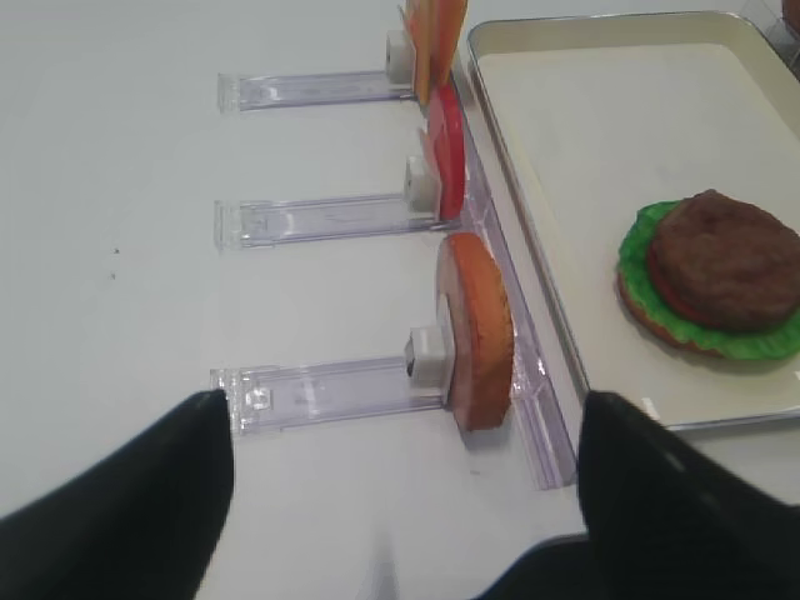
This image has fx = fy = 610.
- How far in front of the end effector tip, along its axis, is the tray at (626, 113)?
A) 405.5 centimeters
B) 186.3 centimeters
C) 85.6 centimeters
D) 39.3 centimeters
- D)
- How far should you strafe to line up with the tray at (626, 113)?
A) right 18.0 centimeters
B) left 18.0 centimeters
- A)
